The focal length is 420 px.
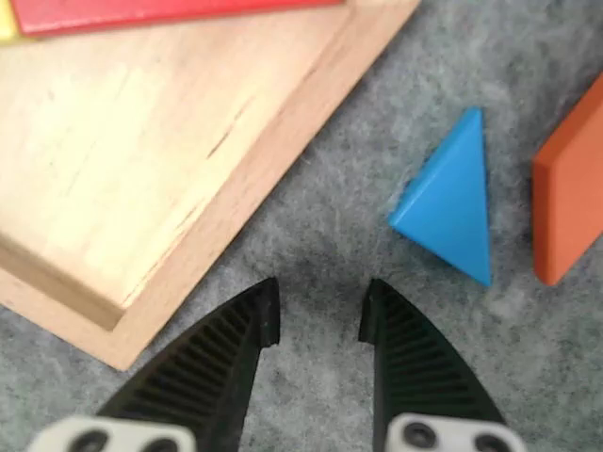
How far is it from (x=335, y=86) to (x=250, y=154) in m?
0.03

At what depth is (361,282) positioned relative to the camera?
0.399 feet

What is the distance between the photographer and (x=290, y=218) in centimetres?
11.5

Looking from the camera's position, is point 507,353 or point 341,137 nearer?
point 341,137

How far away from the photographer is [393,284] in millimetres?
122

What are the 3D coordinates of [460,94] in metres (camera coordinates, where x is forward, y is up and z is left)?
(0.105, 0.032, -0.037)

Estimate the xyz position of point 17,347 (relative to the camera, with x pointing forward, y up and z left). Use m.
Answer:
(0.123, -0.035, 0.085)

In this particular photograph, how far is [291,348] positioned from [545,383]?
8.3 centimetres

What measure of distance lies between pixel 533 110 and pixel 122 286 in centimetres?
11.7

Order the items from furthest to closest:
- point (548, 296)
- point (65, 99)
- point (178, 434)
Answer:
point (548, 296)
point (65, 99)
point (178, 434)

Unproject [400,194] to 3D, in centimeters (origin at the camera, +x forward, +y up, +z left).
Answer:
(11.2, 0.8, -2.4)

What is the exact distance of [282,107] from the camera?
0.10 m

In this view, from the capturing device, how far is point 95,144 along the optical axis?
104 millimetres

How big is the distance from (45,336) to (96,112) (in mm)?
67

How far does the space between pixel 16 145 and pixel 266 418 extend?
10.4cm

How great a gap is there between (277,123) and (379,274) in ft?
0.17

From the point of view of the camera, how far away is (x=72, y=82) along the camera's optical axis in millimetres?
99

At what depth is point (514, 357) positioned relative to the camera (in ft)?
0.44

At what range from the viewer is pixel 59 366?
125mm

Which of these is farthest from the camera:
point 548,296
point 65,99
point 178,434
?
point 548,296

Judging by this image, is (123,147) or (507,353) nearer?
(123,147)

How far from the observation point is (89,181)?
0.11m

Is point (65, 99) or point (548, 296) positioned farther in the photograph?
point (548, 296)
